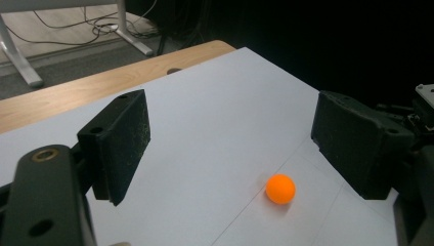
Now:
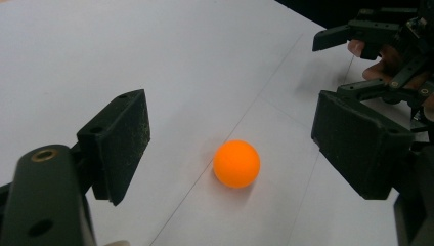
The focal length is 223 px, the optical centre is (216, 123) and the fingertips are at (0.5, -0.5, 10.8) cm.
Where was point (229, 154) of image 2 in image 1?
[277, 180]
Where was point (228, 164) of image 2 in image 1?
[276, 187]
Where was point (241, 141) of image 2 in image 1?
[284, 175]
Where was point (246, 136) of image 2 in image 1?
[287, 173]
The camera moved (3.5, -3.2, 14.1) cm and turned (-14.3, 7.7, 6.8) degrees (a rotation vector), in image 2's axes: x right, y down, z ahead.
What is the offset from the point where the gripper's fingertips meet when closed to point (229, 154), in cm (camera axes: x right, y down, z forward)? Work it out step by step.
Same point in image 1: (277, 180)
Lens distortion: small
With the camera's turn undone = (277, 180) rotated by (14.3, -7.7, -6.8) degrees = (247, 117)
Disparity in y = 117 - 154 = -37 px
Pixels from centre = 117 - 123 = -6 px
Depth = (focal length * move down - pixels from centre * move ahead) / disparity = (223 * (-3.2) - (-6) * 14.1) / (-37) = (-713.6 - (-84.6)) / (-37) = -629 / (-37) = 17.0 cm
Right of the camera = (x - centre x) * depth / focal length = (229 - 216) * 17.0 / 223 = 1.0 cm
Down from the camera = (y - centre y) * depth / focal length = (154 - 123) * 17.0 / 223 = 2.4 cm
From the fingertips = (right, down, depth) - fingertips = (1.0, 2.4, 17.0) - (0.5, -0.5, 10.8) = (0.5, 2.9, 6.2) cm
Is that point where the fingertips would close? no
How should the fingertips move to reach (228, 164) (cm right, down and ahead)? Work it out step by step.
Same point in image 1: (276, 187)
Lens distortion: small
With the camera's turn undone = (276, 187) rotated by (14.3, -7.7, -6.8) degrees = (247, 124)
Disparity in y = 124 - 164 = -40 px
Pixels from centre = 124 - 123 = 1 px
Depth = (focal length * move down - pixels from centre * move ahead) / disparity = (223 * (-3.2) - 1 * 14.1) / (-40) = (-713.6 - 14.1) / (-40) = -727.7 / (-40) = 18.2 cm
Right of the camera = (x - centre x) * depth / focal length = (228 - 216) * 18.2 / 223 = 1.0 cm
Down from the camera = (y - centre y) * depth / focal length = (164 - 123) * 18.2 / 223 = 3.3 cm
From the fingertips = (right, down, depth) - fingertips = (1.0, 3.3, 18.2) - (0.5, -0.5, 10.8) = (0.5, 3.8, 7.4) cm
Is that point where the fingertips would close? no
